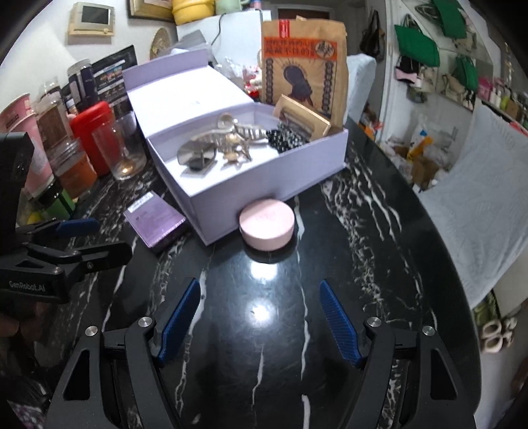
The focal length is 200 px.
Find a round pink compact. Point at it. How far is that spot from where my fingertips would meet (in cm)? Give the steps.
Where the fingertips would meet: pixel (261, 281), depth ≈ 12.9 cm
Round pink compact: pixel (266, 224), depth ≈ 17.6 cm
Forward = object depth − fingertip depth = 17.6 − 12.9 = 4.7 cm
Right of the fingertips ≈ 0.5 cm
Down from the fingertips ≈ -3.7 cm
Distance = √(forward² + right² + down²) = √(4.7² + 0.5² + (-3.7)²) = 6.0 cm
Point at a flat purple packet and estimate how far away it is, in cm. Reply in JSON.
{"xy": [155, 221], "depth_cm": 19.9}
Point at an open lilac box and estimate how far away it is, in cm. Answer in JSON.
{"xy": [264, 178], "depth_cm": 19.1}
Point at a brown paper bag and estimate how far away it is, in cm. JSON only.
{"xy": [304, 63], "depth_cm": 26.5}
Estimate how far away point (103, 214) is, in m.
0.25
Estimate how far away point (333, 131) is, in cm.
22.3
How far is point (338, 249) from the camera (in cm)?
17.9
